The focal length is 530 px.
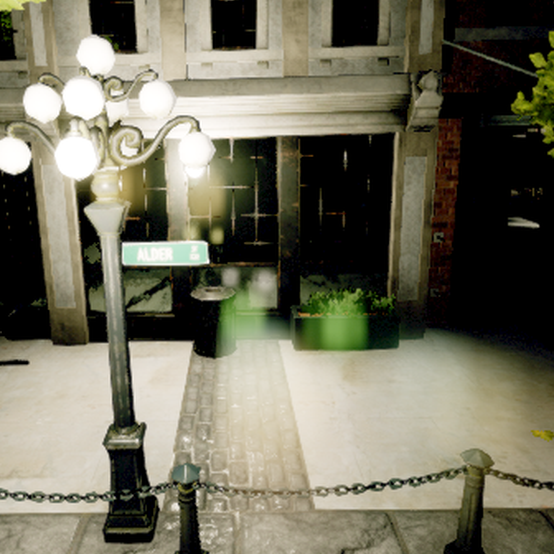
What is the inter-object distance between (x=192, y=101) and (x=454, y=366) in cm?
487

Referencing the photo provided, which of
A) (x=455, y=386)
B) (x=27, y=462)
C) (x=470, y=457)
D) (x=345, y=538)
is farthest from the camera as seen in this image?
(x=455, y=386)

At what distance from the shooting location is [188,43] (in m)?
6.86

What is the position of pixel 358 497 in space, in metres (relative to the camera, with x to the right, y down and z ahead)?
(0.67, 1.87, 4.71)

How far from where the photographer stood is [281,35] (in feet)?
22.8

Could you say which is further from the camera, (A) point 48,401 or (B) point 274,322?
(B) point 274,322

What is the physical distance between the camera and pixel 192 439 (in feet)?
17.9

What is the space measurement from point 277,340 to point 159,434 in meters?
2.86

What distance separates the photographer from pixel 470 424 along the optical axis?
589cm

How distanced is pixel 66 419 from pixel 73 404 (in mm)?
329

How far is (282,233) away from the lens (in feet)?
24.9

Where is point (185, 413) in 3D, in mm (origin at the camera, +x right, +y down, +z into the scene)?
(-1061, 1521, 5941)

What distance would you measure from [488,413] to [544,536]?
184cm

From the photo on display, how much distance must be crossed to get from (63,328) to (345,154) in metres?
4.82

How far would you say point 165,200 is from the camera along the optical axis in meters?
7.38

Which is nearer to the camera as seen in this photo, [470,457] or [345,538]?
[470,457]

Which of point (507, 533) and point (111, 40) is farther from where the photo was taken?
point (111, 40)

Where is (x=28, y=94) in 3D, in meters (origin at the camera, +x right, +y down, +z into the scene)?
(-1.62, -1.18, 3.22)

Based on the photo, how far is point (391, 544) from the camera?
4.21 m

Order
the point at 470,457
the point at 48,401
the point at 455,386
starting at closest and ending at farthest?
the point at 470,457, the point at 48,401, the point at 455,386

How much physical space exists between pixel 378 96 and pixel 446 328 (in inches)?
148

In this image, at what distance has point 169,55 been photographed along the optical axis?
6699mm

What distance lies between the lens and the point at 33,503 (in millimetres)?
4442
